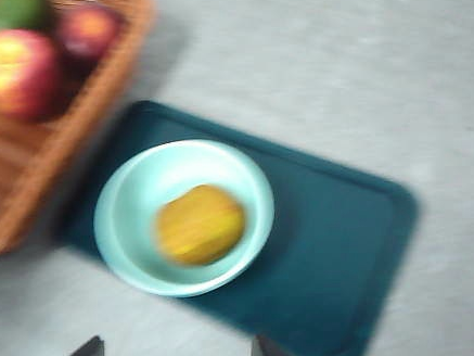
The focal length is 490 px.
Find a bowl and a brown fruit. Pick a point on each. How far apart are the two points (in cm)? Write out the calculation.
Bowl: at (135, 208), depth: about 38.4 cm
Brown fruit: at (200, 225), depth: about 35.2 cm
Gap in the image plane: about 5.1 cm
Depth gap = 38.4 - 35.2 = 3.2 cm
Total distance = sqrt(gap in the image plane^2 + depth gap^2) = sqrt(5.1^2 + 3.2^2) = 6.0 cm
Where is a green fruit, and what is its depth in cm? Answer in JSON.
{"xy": [15, 8], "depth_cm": 44.0}
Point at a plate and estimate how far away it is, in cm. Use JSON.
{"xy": [341, 257], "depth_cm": 37.3}
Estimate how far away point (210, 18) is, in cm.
49.2
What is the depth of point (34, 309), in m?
0.402
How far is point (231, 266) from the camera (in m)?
0.341
